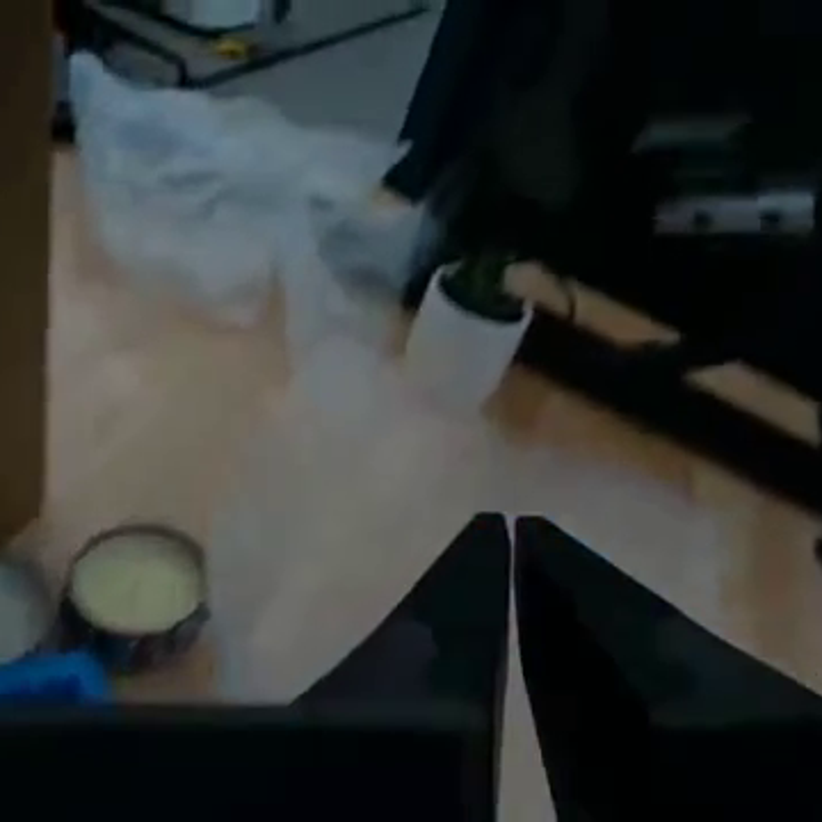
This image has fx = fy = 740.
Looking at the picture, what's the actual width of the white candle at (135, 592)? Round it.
5cm
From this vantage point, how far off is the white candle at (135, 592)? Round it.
32cm
